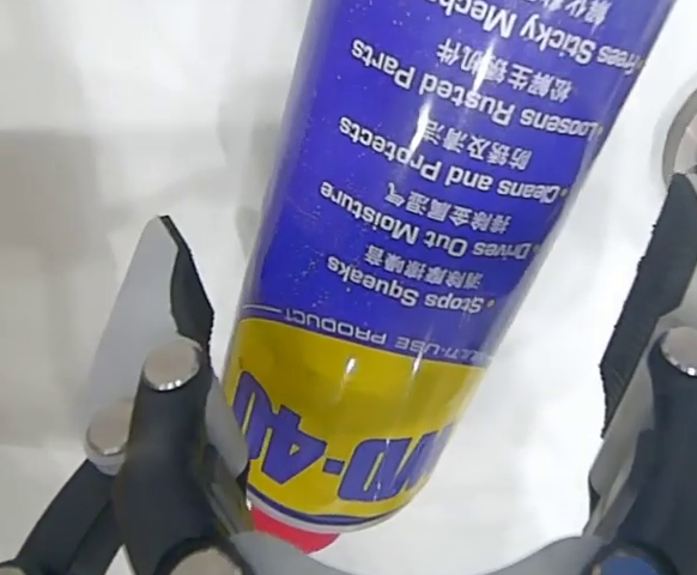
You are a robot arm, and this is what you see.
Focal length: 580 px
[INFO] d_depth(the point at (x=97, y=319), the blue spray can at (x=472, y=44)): 0.136m
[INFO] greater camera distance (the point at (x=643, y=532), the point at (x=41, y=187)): the point at (x=41, y=187)
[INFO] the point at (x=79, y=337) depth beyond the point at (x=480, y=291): 0.112m
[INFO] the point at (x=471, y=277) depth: 0.112m
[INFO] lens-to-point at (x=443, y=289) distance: 0.113m
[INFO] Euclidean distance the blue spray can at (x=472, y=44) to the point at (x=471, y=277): 0.046m
